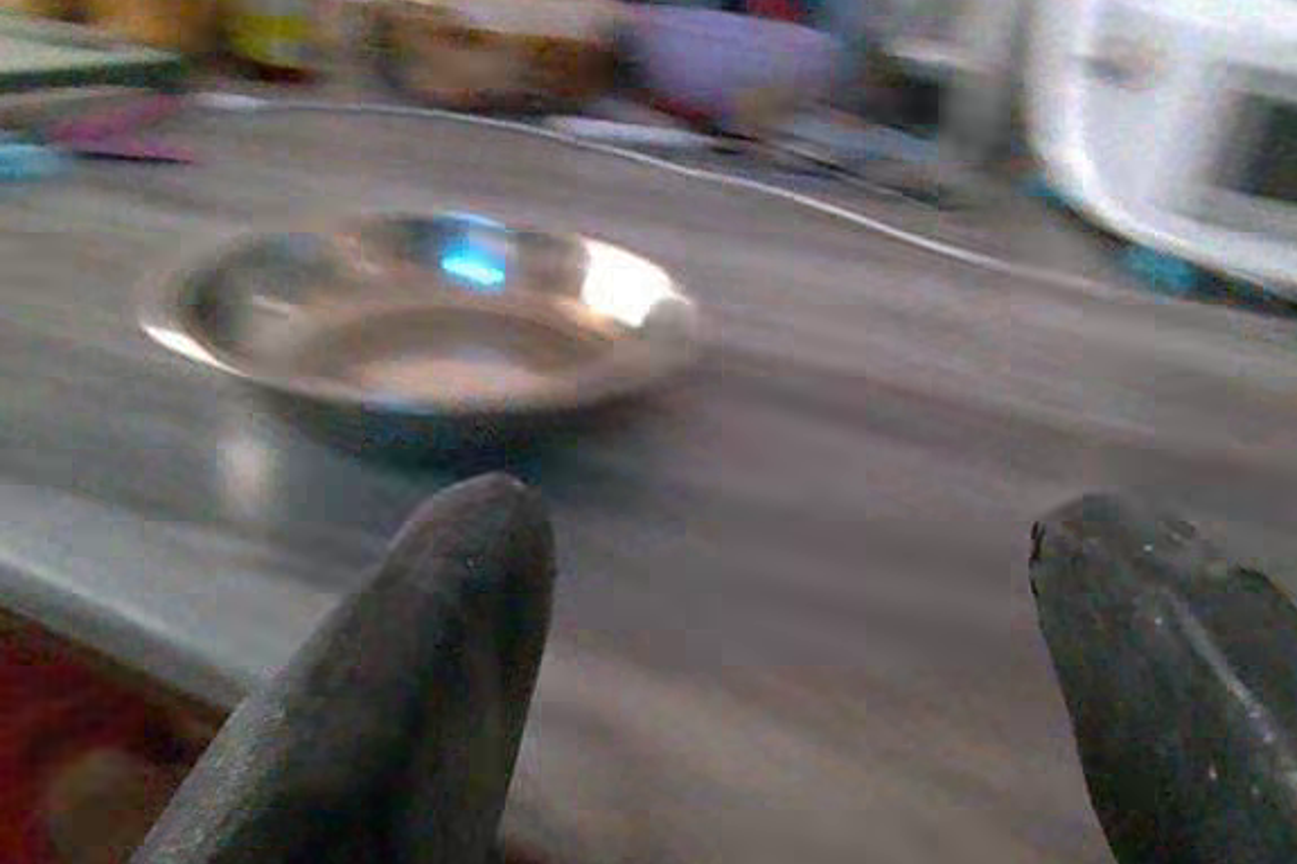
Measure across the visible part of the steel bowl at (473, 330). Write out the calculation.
Real size ≈ 13.7 cm
Endpoints: (147, 330), (695, 330)
Apparent size = 695 - 147 = 548 px
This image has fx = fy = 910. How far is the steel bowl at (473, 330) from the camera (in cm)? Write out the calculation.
Depth = focal length × real size / apparent size = 910 × 13.7 / 548 = 22.8 cm
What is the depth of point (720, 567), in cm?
17.4
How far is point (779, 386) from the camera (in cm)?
24.3
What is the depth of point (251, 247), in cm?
24.3
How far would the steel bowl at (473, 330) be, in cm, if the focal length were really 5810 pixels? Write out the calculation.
Depth = focal length × real size / apparent size = 5810 × 13.7 / 548 = 145.2 cm
